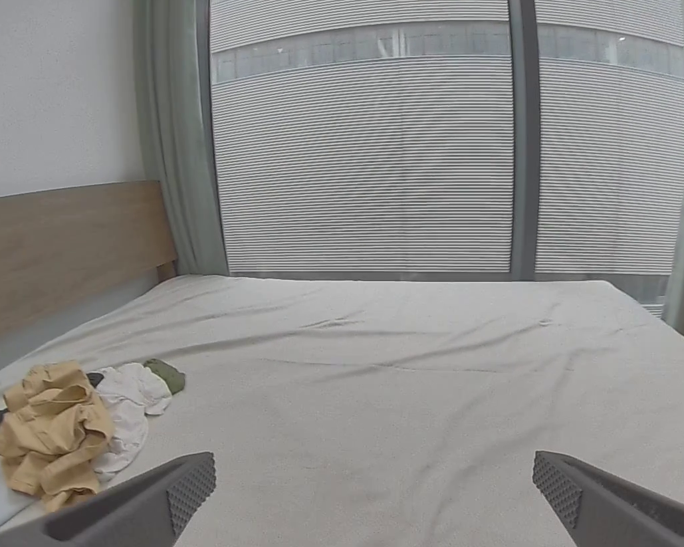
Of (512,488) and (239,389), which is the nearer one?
(512,488)

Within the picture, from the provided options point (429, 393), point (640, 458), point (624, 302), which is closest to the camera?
point (640, 458)

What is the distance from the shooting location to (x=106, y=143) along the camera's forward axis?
1.30 m

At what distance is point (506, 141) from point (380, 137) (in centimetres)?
54.2

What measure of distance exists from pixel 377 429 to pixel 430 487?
15.2 cm

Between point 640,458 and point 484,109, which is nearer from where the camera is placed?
point 640,458

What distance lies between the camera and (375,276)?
1.58 metres

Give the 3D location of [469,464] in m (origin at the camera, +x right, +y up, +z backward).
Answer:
(0.187, -0.285, -0.451)

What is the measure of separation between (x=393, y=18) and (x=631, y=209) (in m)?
1.29

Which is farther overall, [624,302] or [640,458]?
[624,302]

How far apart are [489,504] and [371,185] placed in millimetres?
1319

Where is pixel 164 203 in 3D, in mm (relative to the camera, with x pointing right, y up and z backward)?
(-857, 337, -1564)

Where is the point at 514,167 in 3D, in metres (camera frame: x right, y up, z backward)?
(0.718, 0.450, -1.312)

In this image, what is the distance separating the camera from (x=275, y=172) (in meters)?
1.58

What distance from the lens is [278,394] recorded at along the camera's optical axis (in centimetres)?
67.9

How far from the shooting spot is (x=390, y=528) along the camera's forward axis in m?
0.36

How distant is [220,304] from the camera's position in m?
1.22

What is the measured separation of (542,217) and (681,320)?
75.1 centimetres

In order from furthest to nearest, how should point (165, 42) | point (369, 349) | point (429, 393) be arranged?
point (165, 42), point (369, 349), point (429, 393)

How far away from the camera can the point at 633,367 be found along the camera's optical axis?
0.61 metres

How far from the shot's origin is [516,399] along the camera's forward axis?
1.900ft

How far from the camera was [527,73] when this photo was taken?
108.5 centimetres

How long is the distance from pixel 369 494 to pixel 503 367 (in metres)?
0.43
